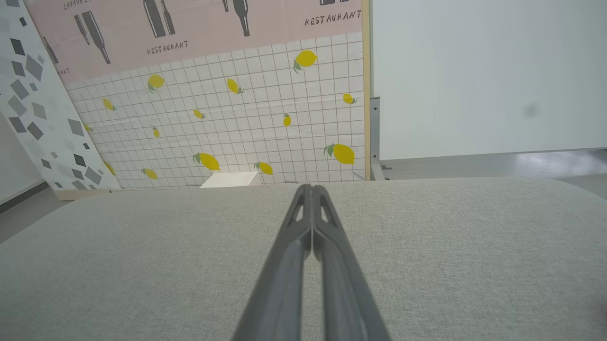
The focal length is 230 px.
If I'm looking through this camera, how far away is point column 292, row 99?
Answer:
Looking through the camera, point column 292, row 99 is about 855 mm away.
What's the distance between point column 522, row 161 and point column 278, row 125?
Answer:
The 3D distance between point column 522, row 161 and point column 278, row 125 comes to 1073 mm.
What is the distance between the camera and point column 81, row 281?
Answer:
The camera sees point column 81, row 281 at a depth of 290 mm.
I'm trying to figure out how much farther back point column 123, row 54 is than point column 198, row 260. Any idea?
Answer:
Behind point column 198, row 260, at a greater camera distance, sits point column 123, row 54, by 569 mm.
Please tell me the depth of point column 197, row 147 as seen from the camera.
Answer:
From where the picture was taken, point column 197, row 147 is about 1014 mm away.
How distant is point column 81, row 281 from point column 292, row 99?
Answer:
The actual distance between point column 292, row 99 and point column 81, row 281 is close to 736 mm.
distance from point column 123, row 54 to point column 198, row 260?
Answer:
Point column 123, row 54 and point column 198, row 260 sit about 969 mm from each other.
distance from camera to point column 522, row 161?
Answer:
Judging by eye, point column 522, row 161 is 1004 mm from the camera.
